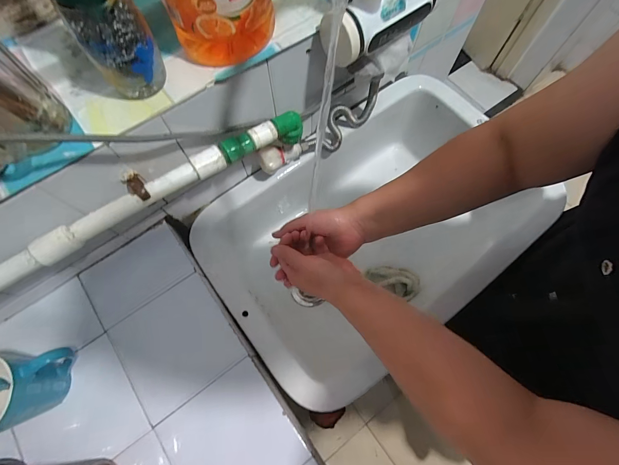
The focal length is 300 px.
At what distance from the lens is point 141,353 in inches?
17.11

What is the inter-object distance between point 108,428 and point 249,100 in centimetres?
48.8

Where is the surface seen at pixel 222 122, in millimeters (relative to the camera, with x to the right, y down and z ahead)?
(-122, -155, 430)

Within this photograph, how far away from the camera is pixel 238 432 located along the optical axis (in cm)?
40.6

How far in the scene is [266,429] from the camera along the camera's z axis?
1.330 feet

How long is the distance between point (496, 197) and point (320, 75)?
0.337 meters

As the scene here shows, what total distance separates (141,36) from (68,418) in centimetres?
47.6

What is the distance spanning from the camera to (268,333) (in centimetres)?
49.0

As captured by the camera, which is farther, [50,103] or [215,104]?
[215,104]

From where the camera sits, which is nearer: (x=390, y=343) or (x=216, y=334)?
(x=390, y=343)

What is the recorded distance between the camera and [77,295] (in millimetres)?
459

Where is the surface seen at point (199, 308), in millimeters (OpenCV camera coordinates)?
(-166, 115, 460)

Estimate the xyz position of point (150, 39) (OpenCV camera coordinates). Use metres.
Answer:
(-0.165, -0.200, 0.316)

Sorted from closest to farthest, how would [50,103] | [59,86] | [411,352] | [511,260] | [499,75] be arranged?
[411,352], [50,103], [59,86], [511,260], [499,75]

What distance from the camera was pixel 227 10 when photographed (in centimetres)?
31.2

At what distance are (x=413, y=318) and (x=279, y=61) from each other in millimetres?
360

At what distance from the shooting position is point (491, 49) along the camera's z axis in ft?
4.671

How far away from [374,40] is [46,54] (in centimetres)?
37.4

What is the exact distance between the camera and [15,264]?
345 millimetres

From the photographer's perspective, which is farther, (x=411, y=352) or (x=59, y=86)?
(x=59, y=86)

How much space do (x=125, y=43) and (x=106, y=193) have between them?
18.5 centimetres

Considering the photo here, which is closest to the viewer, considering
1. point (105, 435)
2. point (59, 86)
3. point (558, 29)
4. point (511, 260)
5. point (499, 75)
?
point (59, 86)

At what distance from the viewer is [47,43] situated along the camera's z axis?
0.333 meters
